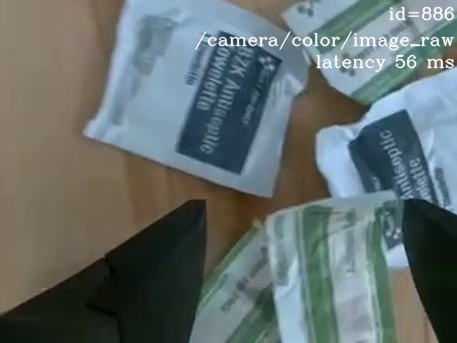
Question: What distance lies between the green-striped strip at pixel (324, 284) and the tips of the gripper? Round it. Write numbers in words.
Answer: three centimetres

